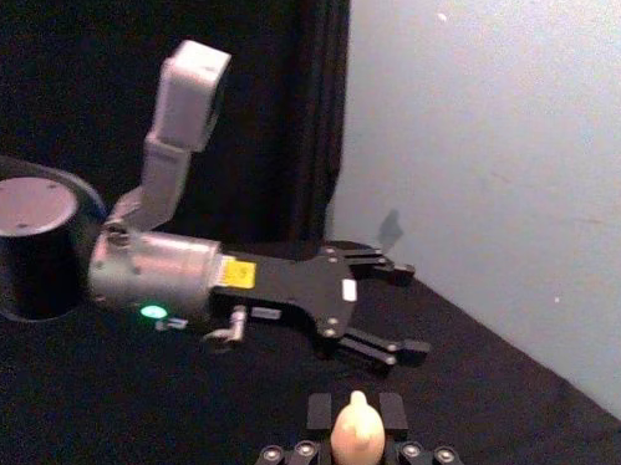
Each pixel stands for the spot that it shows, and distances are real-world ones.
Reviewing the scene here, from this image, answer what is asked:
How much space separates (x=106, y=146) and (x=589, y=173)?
0.744 metres

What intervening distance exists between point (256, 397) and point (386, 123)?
0.534 meters

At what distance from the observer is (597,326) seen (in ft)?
1.551

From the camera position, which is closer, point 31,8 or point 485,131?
point 485,131

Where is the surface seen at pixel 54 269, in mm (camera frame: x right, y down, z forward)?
(-156, 23, 304)

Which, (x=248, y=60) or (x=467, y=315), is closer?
(x=467, y=315)

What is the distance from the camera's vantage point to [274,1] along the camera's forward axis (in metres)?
0.894

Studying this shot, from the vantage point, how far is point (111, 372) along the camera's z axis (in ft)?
1.487

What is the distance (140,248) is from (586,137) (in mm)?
432

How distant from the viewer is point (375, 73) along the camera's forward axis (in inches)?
33.18

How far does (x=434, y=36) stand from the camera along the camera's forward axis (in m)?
0.695

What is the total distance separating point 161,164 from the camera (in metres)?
0.265

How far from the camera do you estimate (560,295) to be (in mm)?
512

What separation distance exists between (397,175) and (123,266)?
559 millimetres

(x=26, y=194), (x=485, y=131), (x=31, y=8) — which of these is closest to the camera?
(x=26, y=194)

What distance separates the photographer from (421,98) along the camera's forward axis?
728mm

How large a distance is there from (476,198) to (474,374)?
239 mm

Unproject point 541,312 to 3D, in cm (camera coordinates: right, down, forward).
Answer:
(26.1, 9.0, 53.5)

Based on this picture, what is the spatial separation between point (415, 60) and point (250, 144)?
35.7 cm

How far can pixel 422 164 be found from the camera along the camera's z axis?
2.406 feet

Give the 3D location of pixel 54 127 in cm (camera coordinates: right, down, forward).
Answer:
(-42.1, -17.2, 82.9)

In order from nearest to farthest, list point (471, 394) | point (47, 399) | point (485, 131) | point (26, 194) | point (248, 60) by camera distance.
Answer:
point (26, 194) → point (47, 399) → point (471, 394) → point (485, 131) → point (248, 60)
